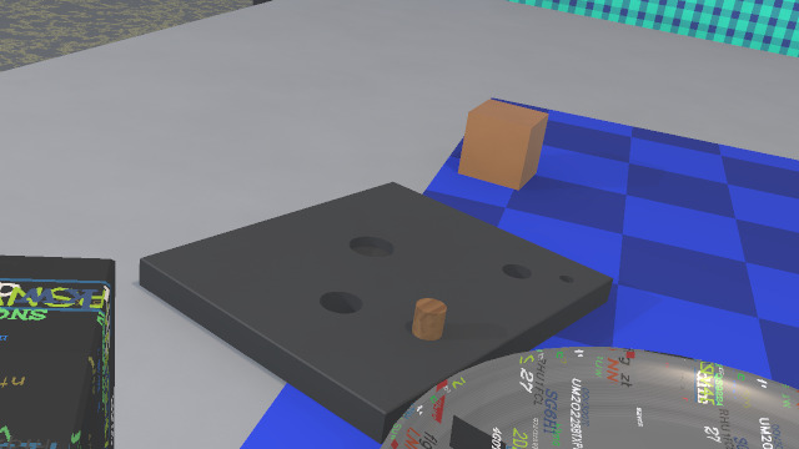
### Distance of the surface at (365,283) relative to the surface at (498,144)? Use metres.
0.167 m

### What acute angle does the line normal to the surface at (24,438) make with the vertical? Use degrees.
0°

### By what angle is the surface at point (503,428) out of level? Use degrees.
24°

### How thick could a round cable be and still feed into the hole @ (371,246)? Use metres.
0.019 m

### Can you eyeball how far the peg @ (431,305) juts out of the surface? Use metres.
0.010 m

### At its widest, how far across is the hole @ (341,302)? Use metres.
0.016 m

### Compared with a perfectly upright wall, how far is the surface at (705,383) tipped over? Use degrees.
58°

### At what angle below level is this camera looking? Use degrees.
24°

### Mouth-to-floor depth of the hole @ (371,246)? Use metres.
0.005 m

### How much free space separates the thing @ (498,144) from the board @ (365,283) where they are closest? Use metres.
0.065 m

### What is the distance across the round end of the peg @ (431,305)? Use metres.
0.010 m

